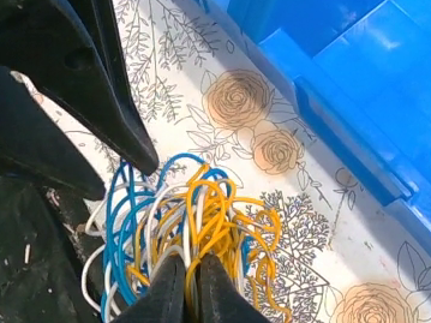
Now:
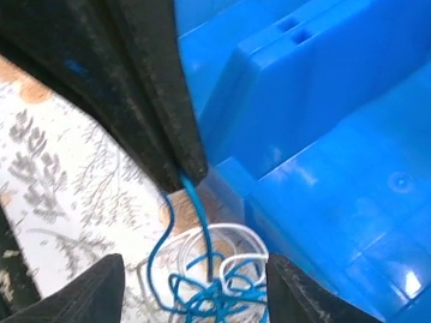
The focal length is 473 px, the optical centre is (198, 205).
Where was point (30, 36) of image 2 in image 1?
moved
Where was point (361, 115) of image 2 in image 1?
out of view
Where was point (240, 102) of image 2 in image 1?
out of view
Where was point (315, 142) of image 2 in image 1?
out of view
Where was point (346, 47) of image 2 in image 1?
out of view
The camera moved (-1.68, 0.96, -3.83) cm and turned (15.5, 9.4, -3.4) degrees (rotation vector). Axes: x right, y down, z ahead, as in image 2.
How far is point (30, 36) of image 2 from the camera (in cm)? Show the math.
Same point in image 1: it moved, so can't triangulate
Estimated depth ~ 8.0 cm
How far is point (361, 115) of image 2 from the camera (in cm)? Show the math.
Same point in image 1: out of view, so can't triangulate
Estimated depth ~ 35.5 cm
